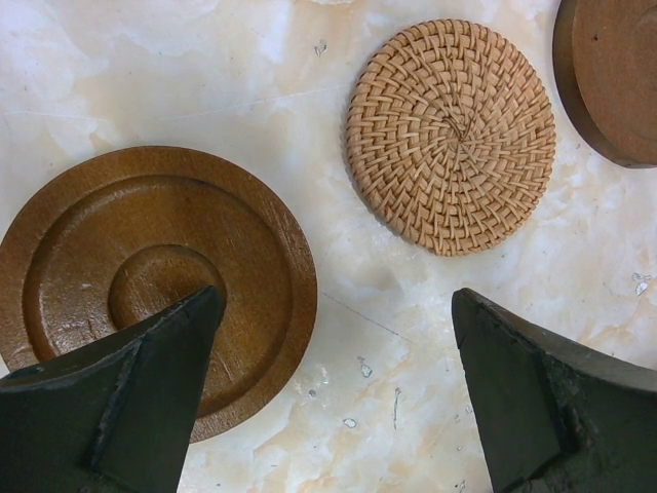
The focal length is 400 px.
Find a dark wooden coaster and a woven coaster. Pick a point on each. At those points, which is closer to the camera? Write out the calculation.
Dark wooden coaster: pixel (142, 226), depth: about 14.2 cm
Woven coaster: pixel (450, 125), depth: about 17.0 cm
Compare the depths: 14.2 < 17.0
Closer: dark wooden coaster
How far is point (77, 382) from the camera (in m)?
0.070
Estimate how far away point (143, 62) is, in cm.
14.5
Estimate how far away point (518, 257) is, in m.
0.189
